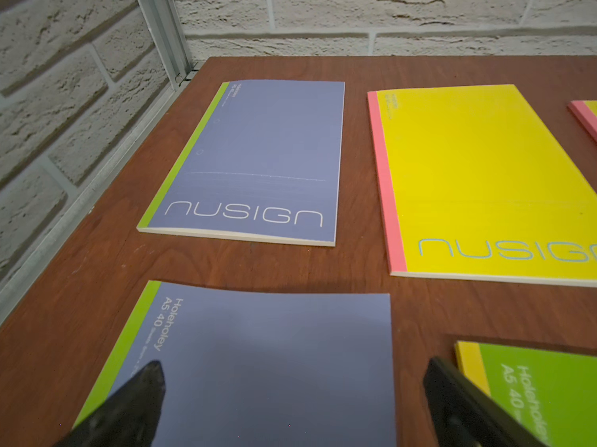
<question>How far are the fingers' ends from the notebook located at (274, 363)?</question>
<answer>0.055 m</answer>
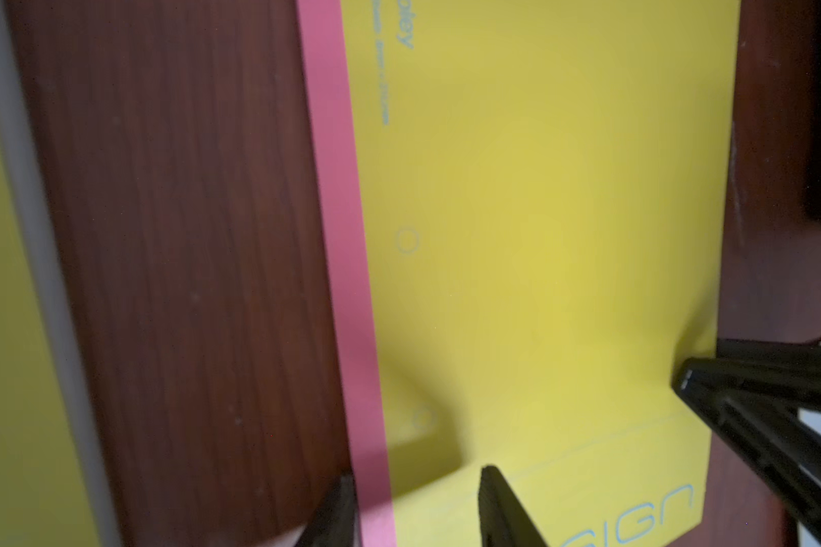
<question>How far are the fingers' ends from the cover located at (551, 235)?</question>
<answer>0.077 m</answer>
